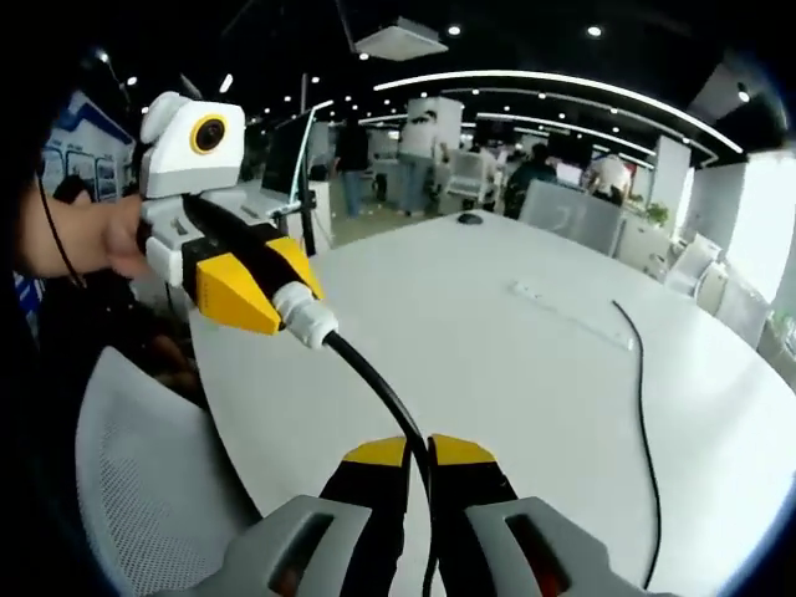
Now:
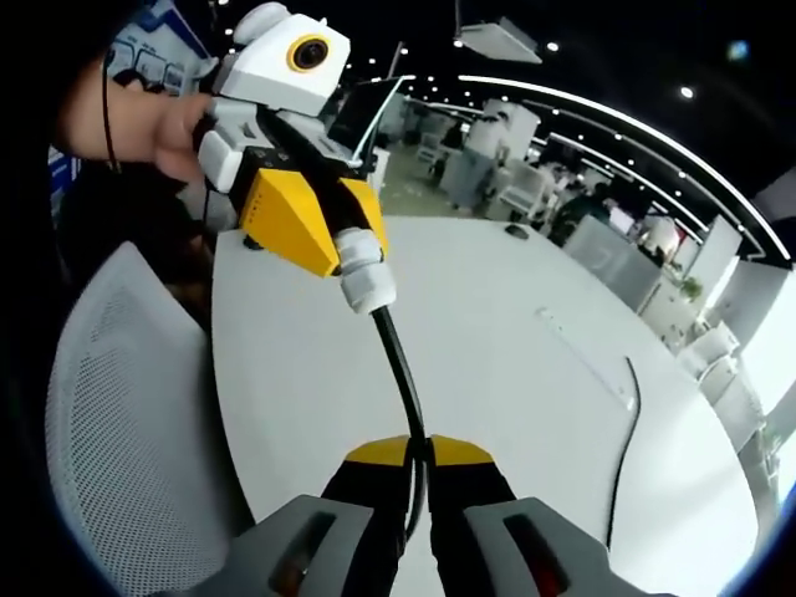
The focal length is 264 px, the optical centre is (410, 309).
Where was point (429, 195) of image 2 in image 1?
[380, 211]
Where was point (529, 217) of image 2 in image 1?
[480, 200]
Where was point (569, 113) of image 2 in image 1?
[488, 89]
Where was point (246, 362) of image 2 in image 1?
[248, 425]
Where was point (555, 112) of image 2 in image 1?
[475, 92]
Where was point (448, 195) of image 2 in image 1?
[397, 205]
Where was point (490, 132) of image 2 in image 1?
[423, 132]
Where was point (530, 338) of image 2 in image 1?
[510, 317]
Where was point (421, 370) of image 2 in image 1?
[411, 382]
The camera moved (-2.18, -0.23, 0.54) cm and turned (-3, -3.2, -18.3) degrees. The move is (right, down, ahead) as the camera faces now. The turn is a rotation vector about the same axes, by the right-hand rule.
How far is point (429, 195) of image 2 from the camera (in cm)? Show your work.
In image 1: (380, 211)
Lens distortion: small
With the camera's turn undone = (380, 211) rotated by (3, 3.2, 18.3) degrees = (429, 193)
Disparity in y = 193 - 195 = -2 px, too small to triangulate
Estimated depth: about 363.5 cm
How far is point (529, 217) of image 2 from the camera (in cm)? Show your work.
In image 1: (480, 200)
Lens distortion: too large to triangulate
Estimated depth: about 259.1 cm
